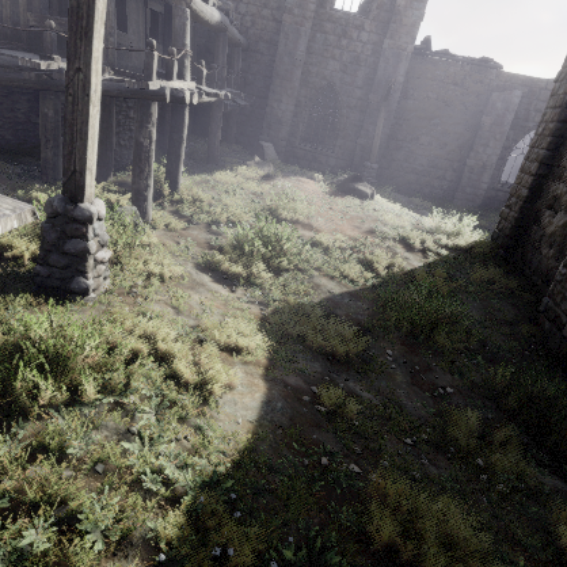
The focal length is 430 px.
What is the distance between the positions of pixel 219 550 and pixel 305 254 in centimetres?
703

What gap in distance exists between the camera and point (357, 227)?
12339mm

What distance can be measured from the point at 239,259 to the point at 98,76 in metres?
4.70

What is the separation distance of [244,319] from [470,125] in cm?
1924

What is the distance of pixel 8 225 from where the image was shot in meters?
3.73

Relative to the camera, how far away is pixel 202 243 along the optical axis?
9.49 metres

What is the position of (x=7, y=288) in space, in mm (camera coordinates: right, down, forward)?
(-3309, 53, 4960)

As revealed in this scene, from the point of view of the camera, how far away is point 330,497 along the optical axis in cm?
373

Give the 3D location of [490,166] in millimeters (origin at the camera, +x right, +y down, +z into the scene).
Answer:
(9816, -5669, 21362)

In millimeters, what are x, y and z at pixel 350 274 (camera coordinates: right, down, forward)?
(1392, -206, 9374)

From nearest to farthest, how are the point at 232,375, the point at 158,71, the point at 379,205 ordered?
the point at 232,375 < the point at 158,71 < the point at 379,205

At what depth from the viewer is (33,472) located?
9.39ft

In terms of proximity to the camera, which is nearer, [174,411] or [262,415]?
[174,411]

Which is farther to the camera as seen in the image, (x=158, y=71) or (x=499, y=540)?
(x=158, y=71)

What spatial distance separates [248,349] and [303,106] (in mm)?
17877

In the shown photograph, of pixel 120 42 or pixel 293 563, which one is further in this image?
pixel 120 42

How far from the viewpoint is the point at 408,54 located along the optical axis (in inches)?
773

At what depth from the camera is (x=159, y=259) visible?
7.23 m

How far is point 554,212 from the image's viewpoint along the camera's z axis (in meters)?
10.3

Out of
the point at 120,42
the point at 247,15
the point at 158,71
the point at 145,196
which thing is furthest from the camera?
the point at 247,15

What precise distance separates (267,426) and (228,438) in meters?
0.52

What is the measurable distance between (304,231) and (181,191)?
3.55 meters

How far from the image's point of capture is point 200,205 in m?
11.3
